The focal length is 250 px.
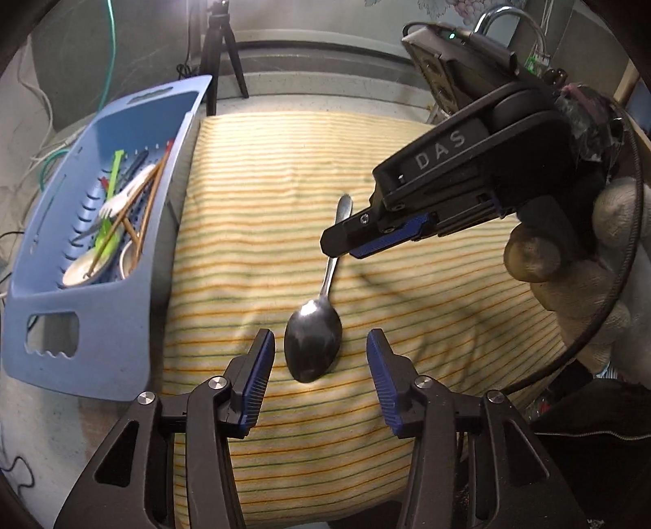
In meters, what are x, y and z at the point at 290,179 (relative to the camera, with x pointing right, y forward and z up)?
(-0.029, 0.221, 0.085)

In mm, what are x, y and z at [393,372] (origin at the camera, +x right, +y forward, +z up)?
(26, 84, -37)

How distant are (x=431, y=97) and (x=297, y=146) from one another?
0.430 metres

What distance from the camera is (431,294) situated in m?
0.182

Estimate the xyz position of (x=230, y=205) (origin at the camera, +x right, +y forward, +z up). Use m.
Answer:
(-0.075, 0.195, 0.055)

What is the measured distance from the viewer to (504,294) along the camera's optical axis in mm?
190

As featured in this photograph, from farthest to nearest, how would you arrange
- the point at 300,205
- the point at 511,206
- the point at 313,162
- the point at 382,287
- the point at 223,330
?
the point at 313,162 → the point at 300,205 → the point at 382,287 → the point at 223,330 → the point at 511,206

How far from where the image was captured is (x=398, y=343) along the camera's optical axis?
6.27 inches

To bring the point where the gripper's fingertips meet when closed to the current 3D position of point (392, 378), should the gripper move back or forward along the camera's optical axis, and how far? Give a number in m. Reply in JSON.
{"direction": "back", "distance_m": 0.050}

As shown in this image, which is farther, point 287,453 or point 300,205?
point 300,205

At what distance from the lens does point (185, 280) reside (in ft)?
0.529

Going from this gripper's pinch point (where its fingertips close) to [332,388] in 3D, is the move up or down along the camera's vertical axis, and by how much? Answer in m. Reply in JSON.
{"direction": "down", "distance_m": 0.036}

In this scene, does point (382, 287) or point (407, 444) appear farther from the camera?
point (382, 287)

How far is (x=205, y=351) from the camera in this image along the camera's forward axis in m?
0.138

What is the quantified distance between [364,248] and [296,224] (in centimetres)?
6.6

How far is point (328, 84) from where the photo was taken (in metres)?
0.387

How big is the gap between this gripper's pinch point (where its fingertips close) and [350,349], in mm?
34

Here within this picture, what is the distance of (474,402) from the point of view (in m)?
0.068

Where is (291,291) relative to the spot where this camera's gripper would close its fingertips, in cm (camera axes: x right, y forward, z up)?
(-2.0, 3.7, 2.1)

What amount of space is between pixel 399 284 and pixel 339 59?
445 mm

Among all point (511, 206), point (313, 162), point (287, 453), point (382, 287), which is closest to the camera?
point (511, 206)

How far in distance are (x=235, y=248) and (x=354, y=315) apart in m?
0.098

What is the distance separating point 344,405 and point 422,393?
0.079 metres

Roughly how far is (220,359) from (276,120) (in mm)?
274

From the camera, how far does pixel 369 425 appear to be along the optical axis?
0.431 ft

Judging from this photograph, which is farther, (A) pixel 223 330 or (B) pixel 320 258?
(B) pixel 320 258

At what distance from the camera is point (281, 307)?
159 mm
